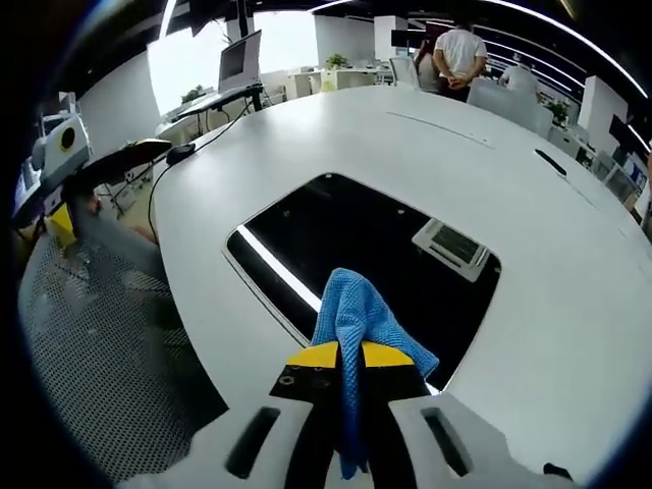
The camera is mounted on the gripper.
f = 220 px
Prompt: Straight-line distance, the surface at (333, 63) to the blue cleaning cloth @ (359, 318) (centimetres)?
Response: 451.6

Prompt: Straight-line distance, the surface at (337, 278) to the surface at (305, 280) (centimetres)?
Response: 3.3

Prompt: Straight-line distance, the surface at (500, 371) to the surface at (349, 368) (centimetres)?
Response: 11.3

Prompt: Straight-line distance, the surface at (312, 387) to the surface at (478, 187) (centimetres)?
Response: 28.8

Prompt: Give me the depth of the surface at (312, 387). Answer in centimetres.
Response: 6.7

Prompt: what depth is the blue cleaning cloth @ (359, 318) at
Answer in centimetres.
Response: 11.1

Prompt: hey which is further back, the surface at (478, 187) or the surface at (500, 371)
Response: surface at (478, 187)

